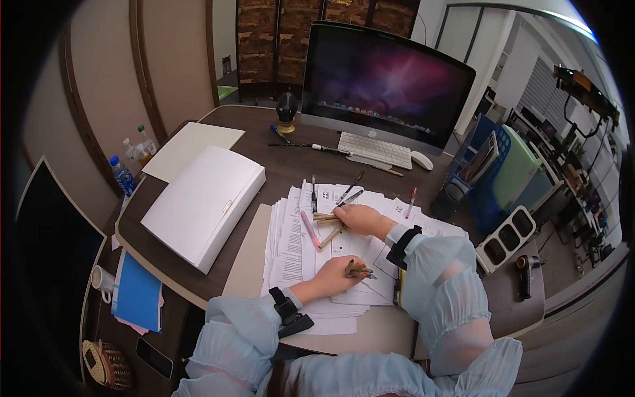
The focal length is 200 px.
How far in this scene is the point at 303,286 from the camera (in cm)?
35.3

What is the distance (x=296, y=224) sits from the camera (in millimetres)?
502

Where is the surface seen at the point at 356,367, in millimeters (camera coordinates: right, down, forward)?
(47, 261, 223)

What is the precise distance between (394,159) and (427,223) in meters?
0.270

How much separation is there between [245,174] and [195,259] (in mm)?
246

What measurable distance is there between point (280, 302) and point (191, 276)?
0.792 feet

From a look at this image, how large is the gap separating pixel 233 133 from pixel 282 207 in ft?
1.267

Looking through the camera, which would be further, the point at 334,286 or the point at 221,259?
the point at 221,259

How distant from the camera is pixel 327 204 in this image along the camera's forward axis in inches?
21.94

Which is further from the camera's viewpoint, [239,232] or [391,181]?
[391,181]

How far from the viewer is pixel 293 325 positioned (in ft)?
1.073

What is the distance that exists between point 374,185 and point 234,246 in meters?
0.440

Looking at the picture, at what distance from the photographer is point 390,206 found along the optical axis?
1.896ft

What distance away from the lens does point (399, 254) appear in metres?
0.380

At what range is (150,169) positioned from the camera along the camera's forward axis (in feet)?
1.729

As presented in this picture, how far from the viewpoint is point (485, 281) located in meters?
0.484

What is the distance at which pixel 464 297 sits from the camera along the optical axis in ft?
0.775

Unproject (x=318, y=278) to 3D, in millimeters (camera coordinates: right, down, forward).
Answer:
(-14, 156, 362)

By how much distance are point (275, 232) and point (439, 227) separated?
0.476 m

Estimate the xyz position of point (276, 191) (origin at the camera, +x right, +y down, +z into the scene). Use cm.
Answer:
(-13.7, -1.1, 55.1)

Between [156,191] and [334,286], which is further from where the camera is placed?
[156,191]

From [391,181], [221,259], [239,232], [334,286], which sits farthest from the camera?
[391,181]

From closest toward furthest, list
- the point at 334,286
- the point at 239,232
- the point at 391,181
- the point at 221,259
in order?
the point at 334,286, the point at 221,259, the point at 239,232, the point at 391,181
